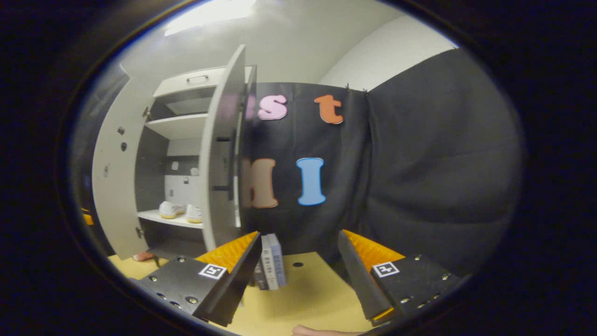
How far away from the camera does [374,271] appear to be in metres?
0.062

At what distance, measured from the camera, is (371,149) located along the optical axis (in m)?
0.944

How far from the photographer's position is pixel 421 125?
1.853 ft

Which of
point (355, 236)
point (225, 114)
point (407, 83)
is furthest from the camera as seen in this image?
point (407, 83)

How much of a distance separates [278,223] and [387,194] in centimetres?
68.8

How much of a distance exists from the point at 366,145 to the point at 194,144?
1.078m

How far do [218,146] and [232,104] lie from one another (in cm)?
16.3

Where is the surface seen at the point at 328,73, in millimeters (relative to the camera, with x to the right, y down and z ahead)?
(436, -1677, 1773)

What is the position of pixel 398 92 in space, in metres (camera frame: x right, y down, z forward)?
(0.644, -0.579, 0.684)

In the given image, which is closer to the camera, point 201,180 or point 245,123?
point 201,180

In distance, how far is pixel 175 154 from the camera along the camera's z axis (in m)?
0.638

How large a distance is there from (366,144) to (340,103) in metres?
0.380

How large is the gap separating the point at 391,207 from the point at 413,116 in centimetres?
61.5

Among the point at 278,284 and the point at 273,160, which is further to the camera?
the point at 273,160

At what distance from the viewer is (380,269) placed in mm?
63

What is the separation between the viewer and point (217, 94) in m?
0.215

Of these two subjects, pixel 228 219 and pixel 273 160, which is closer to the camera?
pixel 228 219

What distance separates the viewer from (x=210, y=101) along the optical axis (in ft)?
1.914

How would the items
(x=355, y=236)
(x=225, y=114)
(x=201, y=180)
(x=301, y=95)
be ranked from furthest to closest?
1. (x=301, y=95)
2. (x=225, y=114)
3. (x=201, y=180)
4. (x=355, y=236)

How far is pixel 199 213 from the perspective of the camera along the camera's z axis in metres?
0.434

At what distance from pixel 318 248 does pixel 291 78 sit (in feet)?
8.253

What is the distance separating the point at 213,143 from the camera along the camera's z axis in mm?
222

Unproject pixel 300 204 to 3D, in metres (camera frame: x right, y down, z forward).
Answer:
(0.006, 0.219, 0.864)
